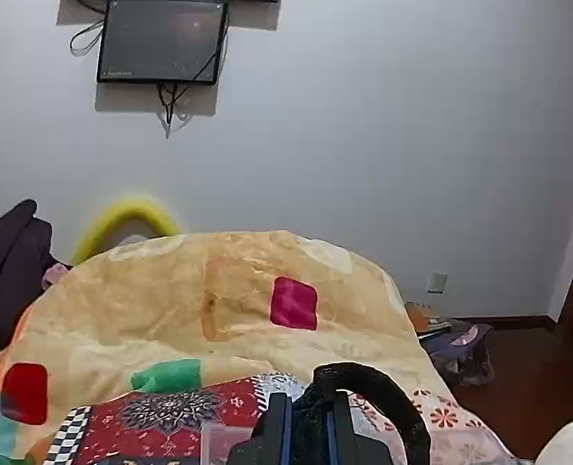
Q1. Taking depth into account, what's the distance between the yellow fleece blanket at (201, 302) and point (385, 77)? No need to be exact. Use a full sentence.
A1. In the real scene, the yellow fleece blanket at (201, 302) and point (385, 77) are separated by 1195 mm, point to point.

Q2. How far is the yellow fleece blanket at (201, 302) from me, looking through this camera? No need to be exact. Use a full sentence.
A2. Measured from the camera, the yellow fleece blanket at (201, 302) is 669 mm away.

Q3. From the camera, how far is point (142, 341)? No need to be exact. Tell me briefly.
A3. The camera is separated from point (142, 341) by 623 mm.

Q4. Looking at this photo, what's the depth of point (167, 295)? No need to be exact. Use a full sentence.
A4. Judging by eye, point (167, 295) is 669 mm from the camera.

